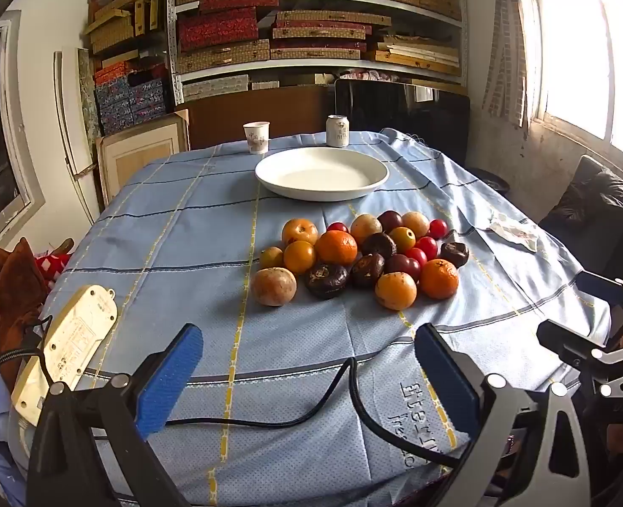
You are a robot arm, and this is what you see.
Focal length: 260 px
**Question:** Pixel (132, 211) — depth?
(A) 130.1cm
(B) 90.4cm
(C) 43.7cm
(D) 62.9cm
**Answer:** (C)

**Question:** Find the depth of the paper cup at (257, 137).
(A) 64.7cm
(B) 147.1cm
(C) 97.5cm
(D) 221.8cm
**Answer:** (A)

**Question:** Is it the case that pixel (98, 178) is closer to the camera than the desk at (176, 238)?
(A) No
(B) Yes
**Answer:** (A)

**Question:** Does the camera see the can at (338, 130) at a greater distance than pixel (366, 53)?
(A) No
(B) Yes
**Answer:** (A)

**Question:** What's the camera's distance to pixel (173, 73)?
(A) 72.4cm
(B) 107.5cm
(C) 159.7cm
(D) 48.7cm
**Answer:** (B)

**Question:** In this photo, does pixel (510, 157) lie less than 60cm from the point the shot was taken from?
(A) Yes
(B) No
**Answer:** (B)

